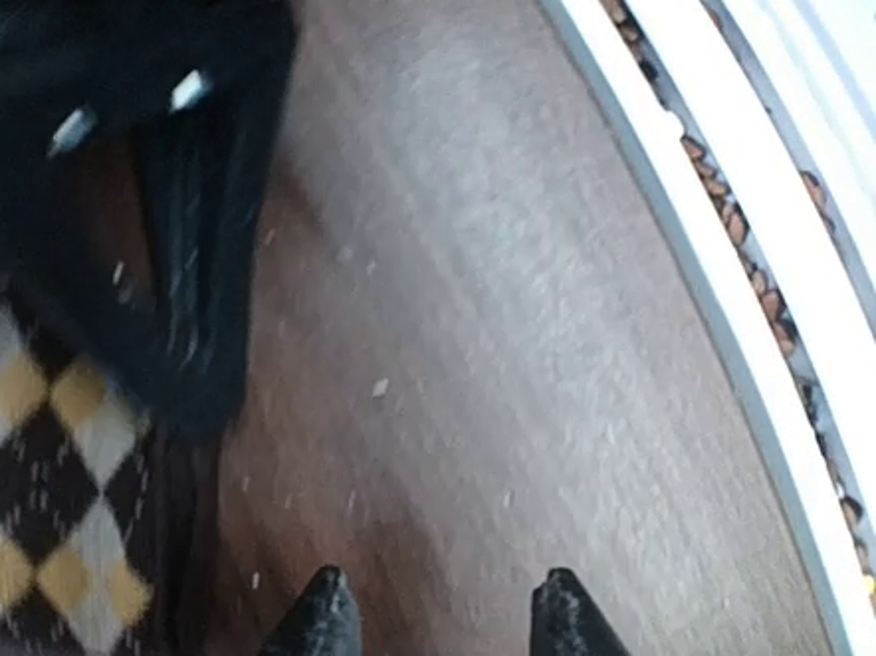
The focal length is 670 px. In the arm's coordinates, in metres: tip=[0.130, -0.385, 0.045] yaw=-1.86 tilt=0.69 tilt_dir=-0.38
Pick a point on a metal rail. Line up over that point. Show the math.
Metal rail: at (817, 254)
Going straight down, the gripper lands at: (430, 554)
Gap right in the image ≈ 0.099 m
Gap up in the image ≈ 0.067 m
Image right, in the arm's axes = (cos(yaw), sin(yaw)) = (cos(-1.86), sin(-1.86)) = (-0.285, -0.958)
Image up, in the arm's axes = (-sin(yaw), cos(yaw)) = (0.958, -0.285)
Move = gap right × image right + gap up × image up = 0.099 × (-0.285, -0.958) + 0.067 × (0.958, -0.285) = (0.036, -0.114) m
Goal = tip + move = (0.130, -0.385) + (0.036, -0.114) = (0.166, -0.499) m
Distance to move = √(0.036² + (-0.114)²) = 0.120 m
Lined up before moving (within 0.02 m)? 0.120 ≥ 0.02, so no
